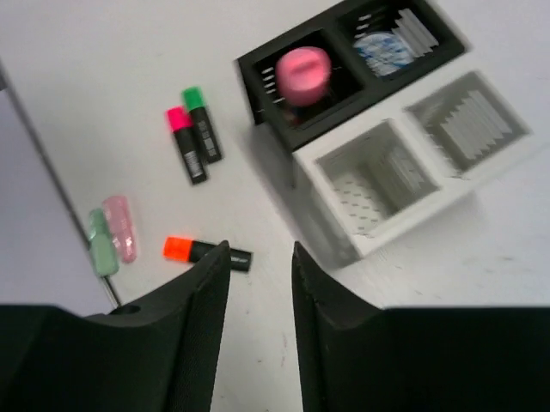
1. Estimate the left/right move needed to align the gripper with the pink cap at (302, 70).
28 mm to the right
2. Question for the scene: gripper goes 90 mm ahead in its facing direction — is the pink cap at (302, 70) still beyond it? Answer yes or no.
yes
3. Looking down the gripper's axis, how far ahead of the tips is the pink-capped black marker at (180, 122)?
about 277 mm
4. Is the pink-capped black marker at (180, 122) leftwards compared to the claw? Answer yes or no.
yes
